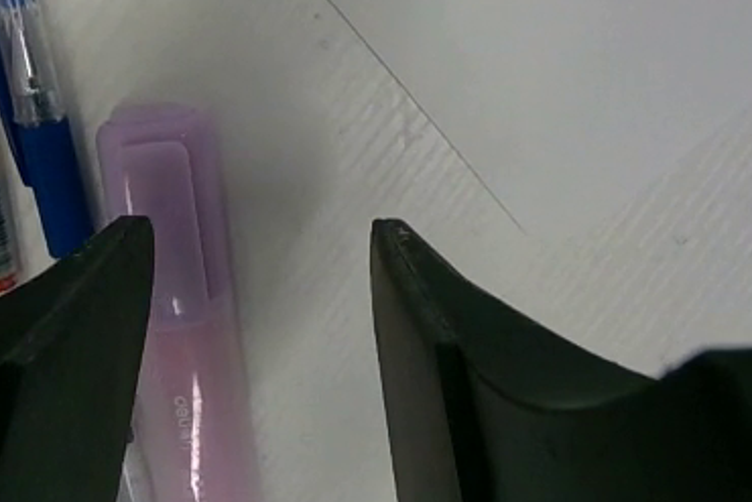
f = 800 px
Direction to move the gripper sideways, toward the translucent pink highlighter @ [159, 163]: left.
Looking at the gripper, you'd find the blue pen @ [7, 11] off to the left in this shot.
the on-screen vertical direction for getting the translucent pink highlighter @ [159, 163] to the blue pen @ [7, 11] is up
